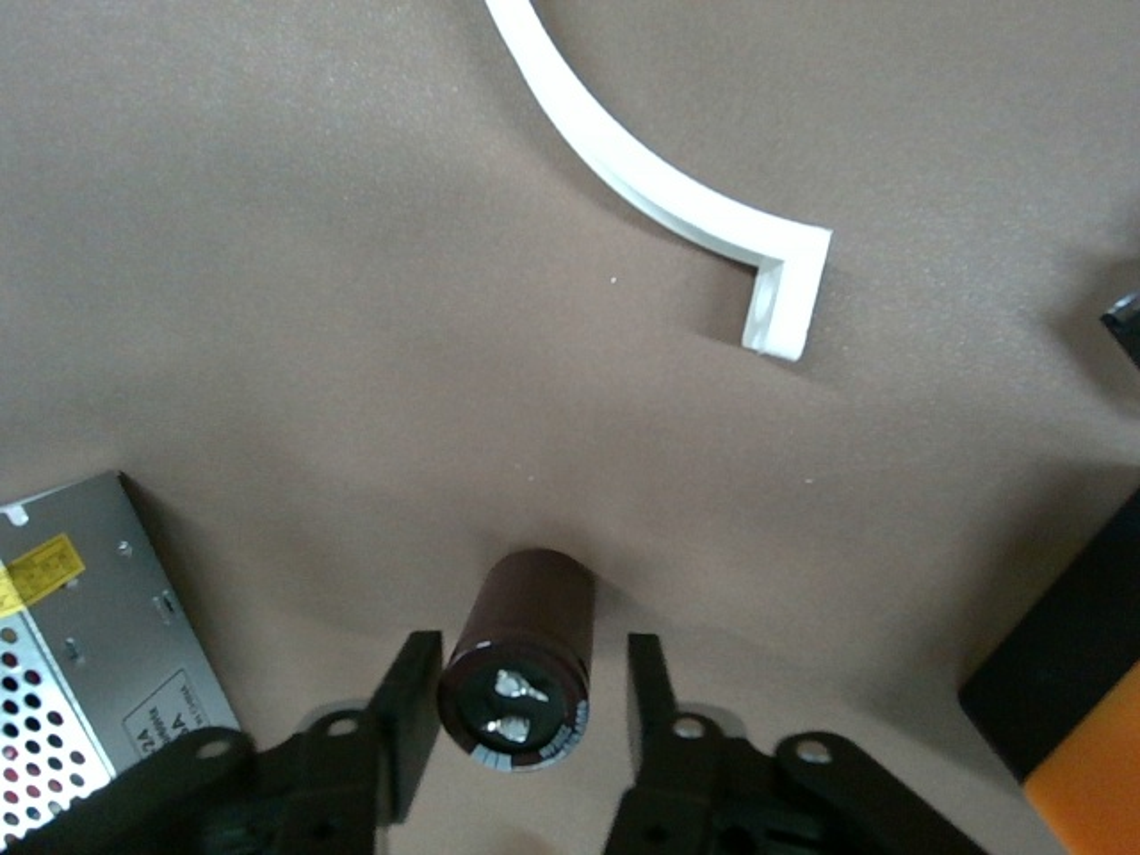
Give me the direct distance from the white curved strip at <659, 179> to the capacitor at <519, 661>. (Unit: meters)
Approximately 0.094 meters.
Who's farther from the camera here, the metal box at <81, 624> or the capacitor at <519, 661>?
The metal box.
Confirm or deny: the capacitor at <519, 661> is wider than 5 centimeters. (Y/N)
N.
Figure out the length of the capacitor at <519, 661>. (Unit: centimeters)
Approximately 5.1 centimeters.
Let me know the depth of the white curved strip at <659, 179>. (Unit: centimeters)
Approximately 12.9 centimeters.
